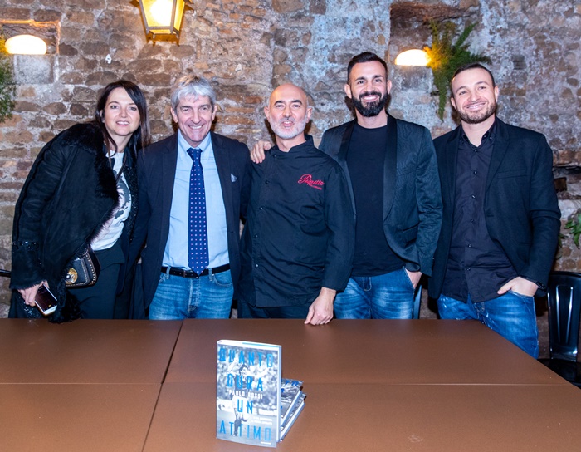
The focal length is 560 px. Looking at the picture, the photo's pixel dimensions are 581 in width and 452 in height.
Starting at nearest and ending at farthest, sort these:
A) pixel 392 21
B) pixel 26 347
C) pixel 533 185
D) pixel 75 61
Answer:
pixel 26 347 < pixel 533 185 < pixel 75 61 < pixel 392 21

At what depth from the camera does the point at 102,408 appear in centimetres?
158

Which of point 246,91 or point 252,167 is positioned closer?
point 252,167

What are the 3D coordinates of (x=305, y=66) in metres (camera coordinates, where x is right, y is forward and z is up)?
(0.10, 4.00, 1.13)

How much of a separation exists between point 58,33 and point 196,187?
1865 millimetres

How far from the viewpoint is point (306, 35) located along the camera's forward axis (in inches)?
157

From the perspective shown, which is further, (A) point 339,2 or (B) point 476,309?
(A) point 339,2

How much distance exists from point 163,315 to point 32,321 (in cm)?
66

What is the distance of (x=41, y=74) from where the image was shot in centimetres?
387

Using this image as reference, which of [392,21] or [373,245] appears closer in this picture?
[373,245]

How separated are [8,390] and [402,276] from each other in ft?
6.25

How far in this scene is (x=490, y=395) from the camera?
170cm

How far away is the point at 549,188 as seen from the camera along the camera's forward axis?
2.70 meters

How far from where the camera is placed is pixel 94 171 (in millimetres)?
2699

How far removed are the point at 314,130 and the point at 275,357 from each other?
9.11ft

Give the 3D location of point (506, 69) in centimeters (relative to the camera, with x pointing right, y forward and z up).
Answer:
(168, 436, 121)

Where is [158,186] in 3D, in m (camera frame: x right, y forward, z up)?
(-0.68, 2.89, 0.20)

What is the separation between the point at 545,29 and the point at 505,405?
3.68 metres

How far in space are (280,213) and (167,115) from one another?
1.60m

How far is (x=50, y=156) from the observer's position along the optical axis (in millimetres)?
2670

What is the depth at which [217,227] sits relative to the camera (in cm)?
290

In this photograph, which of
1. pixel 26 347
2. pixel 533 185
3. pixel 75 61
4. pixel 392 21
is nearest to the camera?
pixel 26 347

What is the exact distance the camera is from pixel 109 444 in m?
1.39
